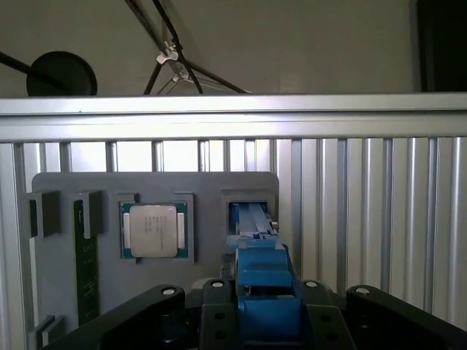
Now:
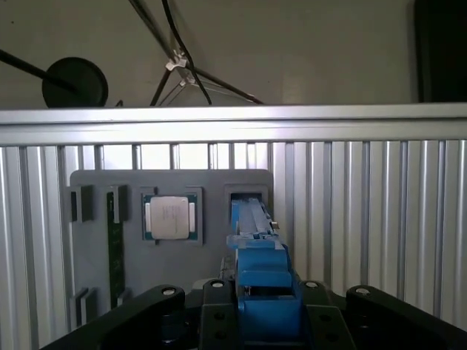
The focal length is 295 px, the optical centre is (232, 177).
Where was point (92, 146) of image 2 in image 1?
[57, 144]
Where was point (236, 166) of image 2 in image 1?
[232, 169]
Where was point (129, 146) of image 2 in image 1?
[103, 143]
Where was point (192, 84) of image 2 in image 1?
[186, 80]
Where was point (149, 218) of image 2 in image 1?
[128, 232]
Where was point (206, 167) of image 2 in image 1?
[196, 169]
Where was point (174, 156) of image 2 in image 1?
[157, 156]
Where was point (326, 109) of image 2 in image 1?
[340, 99]
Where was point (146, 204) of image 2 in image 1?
[125, 215]
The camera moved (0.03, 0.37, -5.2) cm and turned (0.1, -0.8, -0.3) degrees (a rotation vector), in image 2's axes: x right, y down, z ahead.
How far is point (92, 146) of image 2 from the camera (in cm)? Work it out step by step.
In image 1: (57, 144)
Lens distortion: small
Without the rotation = (57, 144) rotated by (-0.1, 0.8, 0.3) degrees = (63, 144)
Parallax in x = 63 - 92 = -29 px
Pixels from centre = 63 - 232 = -169 px
Depth = (focal length × move right - pixels from centre × move ahead) / parallax = (295 × 0.03 - (-169) × (-5.2)) / (-29) = (8.85 - 878.8) / (-29) = -869.95 / (-29) = 30.0 cm
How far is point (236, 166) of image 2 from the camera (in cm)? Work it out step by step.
In image 1: (232, 169)
Lens distortion: small
Without the rotation = (232, 169) rotated by (-0.1, 0.8, 0.3) degrees = (236, 170)
Parallax in y = 170 - 166 = 4 px, too small to triangulate
Estimated depth ≈ 30.7 cm
